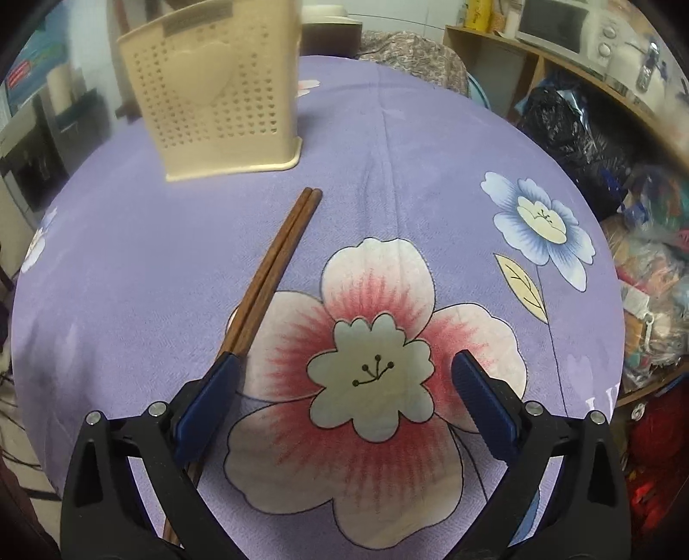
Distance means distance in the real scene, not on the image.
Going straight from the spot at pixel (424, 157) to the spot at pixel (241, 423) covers 256 millimeters.
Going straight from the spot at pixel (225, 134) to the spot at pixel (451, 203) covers 188 millimeters.
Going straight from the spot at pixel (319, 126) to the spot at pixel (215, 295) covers 216 millimeters.
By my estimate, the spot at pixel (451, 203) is 193 millimeters from the camera.
